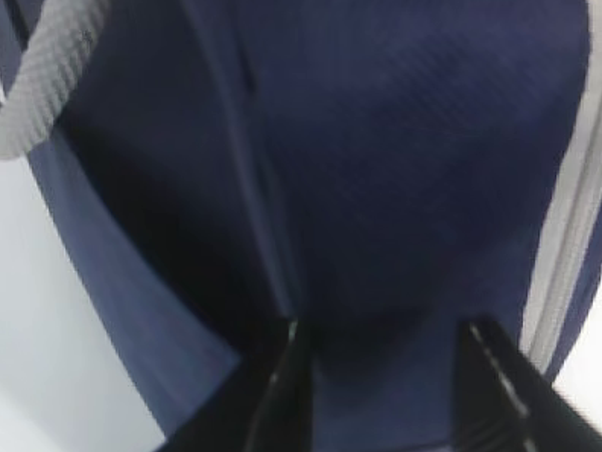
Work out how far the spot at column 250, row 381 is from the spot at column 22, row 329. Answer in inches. 8.7 in
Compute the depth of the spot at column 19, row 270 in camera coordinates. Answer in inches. 11.8 in
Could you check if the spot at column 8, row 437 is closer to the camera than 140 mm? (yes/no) No
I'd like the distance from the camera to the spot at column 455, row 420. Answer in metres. 0.116 m
